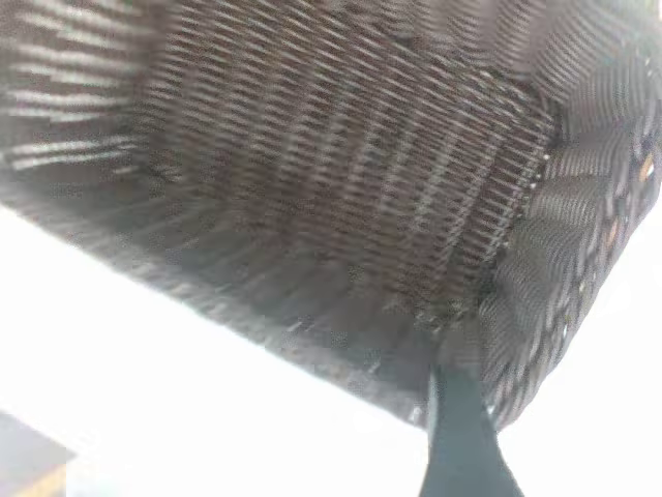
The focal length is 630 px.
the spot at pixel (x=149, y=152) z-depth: 38 cm
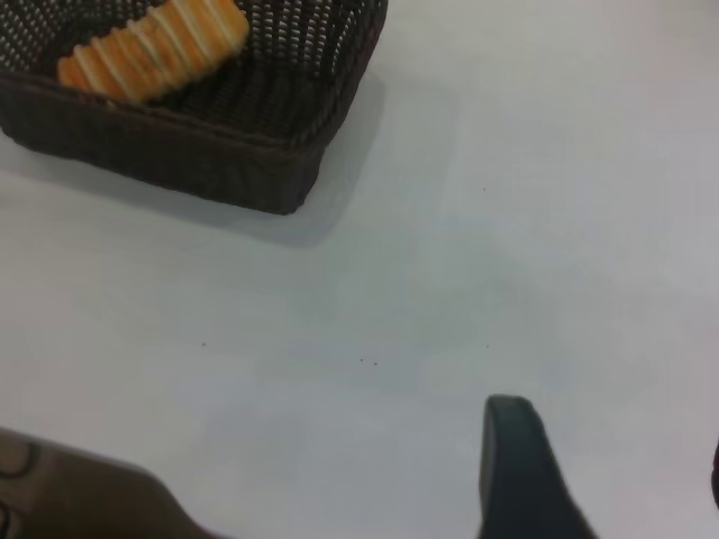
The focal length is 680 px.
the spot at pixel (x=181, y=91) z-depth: 57 cm
